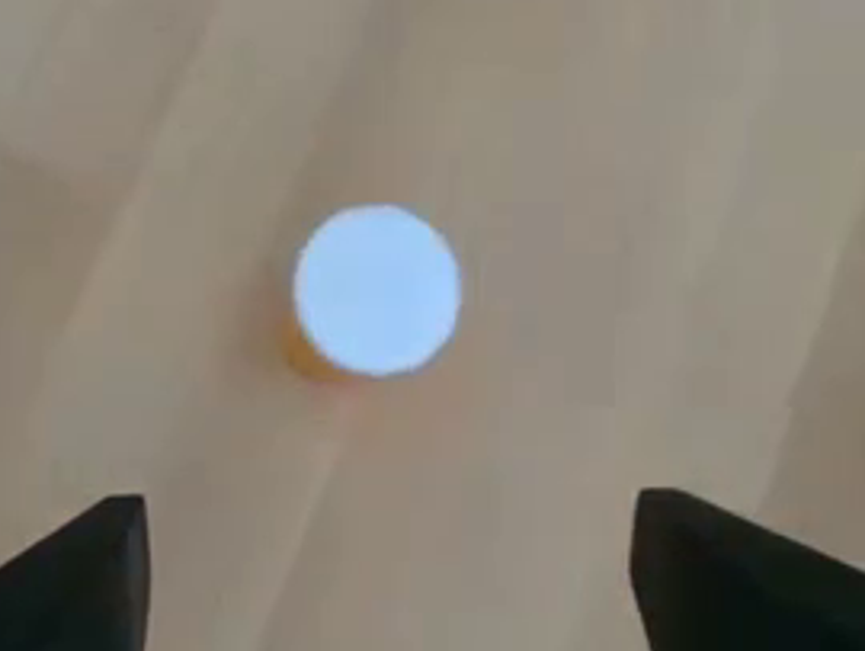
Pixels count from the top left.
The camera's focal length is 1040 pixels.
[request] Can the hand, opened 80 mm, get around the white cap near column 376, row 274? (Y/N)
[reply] Y
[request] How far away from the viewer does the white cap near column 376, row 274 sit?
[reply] 0.268 m
